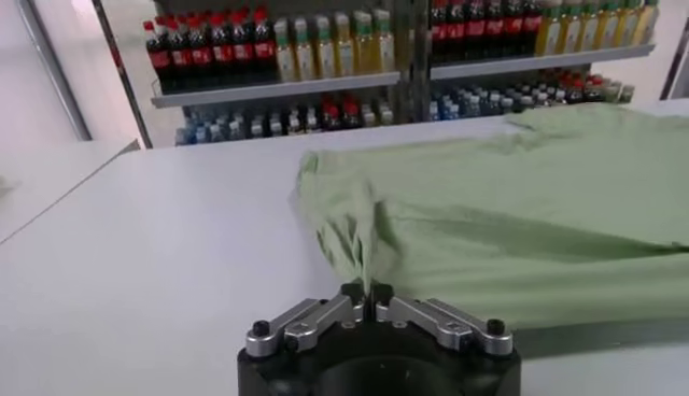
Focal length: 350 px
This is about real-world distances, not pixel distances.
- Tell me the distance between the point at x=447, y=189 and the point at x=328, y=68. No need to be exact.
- 100 cm
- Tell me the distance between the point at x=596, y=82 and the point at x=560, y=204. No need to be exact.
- 135 cm
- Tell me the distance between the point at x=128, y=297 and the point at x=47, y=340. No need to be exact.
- 5 cm
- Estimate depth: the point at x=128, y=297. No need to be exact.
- 27 cm
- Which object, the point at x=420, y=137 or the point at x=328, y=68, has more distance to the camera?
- the point at x=328, y=68
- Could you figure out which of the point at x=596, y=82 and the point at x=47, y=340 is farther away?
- the point at x=596, y=82
